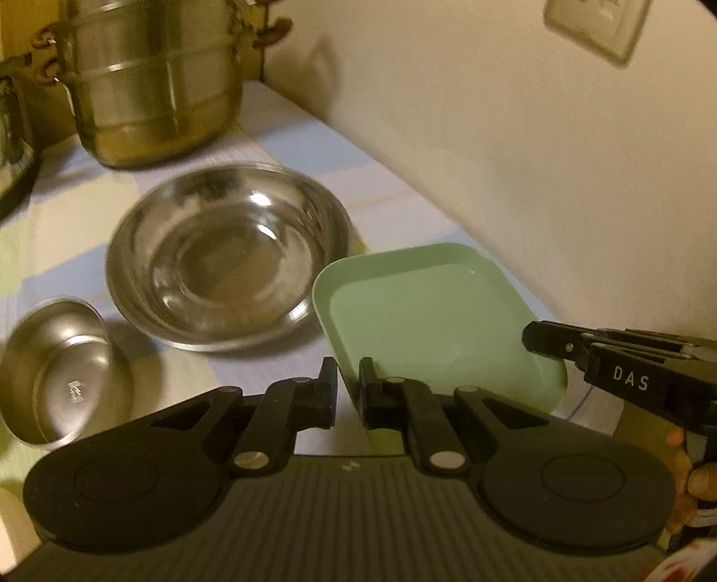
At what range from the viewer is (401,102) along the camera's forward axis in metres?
0.367

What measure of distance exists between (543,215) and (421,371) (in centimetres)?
21.5

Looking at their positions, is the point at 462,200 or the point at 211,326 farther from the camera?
the point at 462,200

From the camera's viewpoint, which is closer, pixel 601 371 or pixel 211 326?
pixel 601 371

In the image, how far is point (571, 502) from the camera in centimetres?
4.0

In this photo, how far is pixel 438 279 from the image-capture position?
8.95 inches

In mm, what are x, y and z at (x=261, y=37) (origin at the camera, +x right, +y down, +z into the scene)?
(-119, -328, 345)

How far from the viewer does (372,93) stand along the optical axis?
397 millimetres

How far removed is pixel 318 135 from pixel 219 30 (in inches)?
8.48

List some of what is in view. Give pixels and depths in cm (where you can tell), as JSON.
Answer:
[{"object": "small round stainless steel bowl", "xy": [58, 372]}, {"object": "tall tiered steel steamer pot", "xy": [153, 85], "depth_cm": 27.6}]

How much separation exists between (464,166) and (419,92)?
105 mm

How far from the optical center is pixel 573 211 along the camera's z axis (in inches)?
10.07

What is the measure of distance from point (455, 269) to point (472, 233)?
0.158 meters

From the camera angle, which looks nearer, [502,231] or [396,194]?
[502,231]

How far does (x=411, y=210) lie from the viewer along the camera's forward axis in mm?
372

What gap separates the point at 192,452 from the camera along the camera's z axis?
0.058 metres

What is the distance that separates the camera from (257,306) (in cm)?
25.6

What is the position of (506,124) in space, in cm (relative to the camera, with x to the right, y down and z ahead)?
(15.3, -15.6, 27.5)
